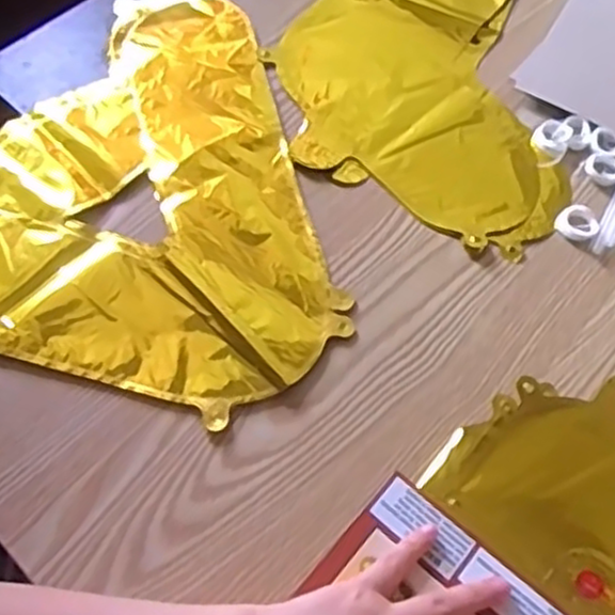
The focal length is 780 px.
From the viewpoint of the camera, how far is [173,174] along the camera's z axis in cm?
57.6

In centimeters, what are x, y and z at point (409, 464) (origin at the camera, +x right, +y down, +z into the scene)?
(6.2, 9.6, 48.2)

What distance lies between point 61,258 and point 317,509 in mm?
241

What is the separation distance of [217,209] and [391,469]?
22.0cm

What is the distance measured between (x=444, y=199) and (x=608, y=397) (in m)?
0.179

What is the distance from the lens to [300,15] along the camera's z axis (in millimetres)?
660

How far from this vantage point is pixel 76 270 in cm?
52.7

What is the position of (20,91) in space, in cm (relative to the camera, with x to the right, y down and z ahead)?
(-24.3, -18.3, 63.9)

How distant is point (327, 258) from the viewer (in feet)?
1.807

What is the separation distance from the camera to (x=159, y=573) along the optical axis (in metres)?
0.442

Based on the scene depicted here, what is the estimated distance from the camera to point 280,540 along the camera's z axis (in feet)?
1.490

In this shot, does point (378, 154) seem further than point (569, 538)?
Yes

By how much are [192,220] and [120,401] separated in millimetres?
142

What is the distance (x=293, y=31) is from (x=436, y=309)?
280 millimetres

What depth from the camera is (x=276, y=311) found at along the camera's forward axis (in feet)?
1.725

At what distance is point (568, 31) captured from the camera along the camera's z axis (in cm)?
66.8

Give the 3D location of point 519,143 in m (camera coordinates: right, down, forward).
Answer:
(0.165, -0.129, 0.612)

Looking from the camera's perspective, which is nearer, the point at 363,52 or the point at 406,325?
the point at 406,325

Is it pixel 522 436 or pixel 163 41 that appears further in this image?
pixel 163 41

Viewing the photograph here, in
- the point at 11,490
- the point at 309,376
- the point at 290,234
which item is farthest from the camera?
the point at 290,234

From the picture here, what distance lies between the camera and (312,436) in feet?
1.596

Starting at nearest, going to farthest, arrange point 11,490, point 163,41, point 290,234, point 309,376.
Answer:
point 11,490
point 309,376
point 290,234
point 163,41

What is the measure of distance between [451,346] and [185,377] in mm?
177
